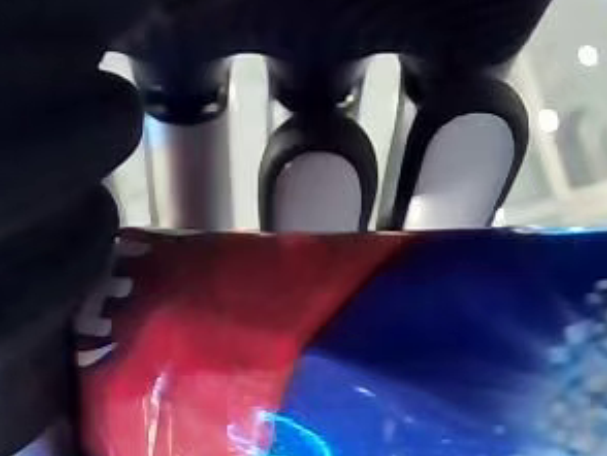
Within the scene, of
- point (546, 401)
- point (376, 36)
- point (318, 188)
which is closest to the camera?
point (546, 401)

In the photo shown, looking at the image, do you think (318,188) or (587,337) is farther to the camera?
(318,188)

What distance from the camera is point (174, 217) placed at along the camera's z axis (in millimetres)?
116

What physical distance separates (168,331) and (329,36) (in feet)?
0.128

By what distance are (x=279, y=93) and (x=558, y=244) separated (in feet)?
0.189

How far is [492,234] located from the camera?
2.65 inches

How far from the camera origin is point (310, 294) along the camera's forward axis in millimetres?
68

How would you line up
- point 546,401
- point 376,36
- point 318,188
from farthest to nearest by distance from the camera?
1. point 318,188
2. point 376,36
3. point 546,401

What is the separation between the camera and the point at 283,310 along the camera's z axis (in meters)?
0.067

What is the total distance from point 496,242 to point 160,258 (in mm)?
41

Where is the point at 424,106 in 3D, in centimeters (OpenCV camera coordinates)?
(1.8, -1.8, 9.8)

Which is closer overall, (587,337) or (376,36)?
(587,337)

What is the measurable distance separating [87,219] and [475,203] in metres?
0.069

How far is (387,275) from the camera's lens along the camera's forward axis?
66 mm

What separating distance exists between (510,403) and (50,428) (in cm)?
5.2

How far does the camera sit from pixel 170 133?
11.0 cm

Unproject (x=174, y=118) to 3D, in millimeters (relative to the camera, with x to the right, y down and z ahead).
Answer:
(-21, -18, 109)

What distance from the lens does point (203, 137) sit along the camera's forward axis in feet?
0.366

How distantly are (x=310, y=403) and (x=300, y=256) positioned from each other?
19mm

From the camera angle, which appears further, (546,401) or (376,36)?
(376,36)

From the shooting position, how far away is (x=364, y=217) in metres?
0.115

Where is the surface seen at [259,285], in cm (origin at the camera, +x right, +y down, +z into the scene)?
(-0.5, 0.6, 7.1)

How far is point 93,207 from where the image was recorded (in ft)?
0.213
